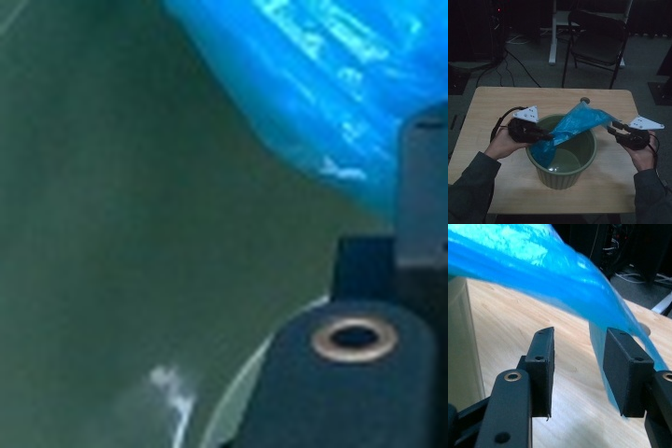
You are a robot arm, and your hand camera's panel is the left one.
nearer the camera, the spot at (198, 244) or the spot at (75, 189) - the spot at (75, 189)
nearer the camera, the spot at (107, 363) or the spot at (390, 445) - the spot at (390, 445)
sensor-to-spot at (84, 354) distance - 19.7 cm
the spot at (194, 157) depth (from camera) - 21.2 cm
the spot at (253, 162) depth estimate - 22.1 cm
direct distance the spot at (194, 157)–the spot at (253, 162) - 1.6 cm
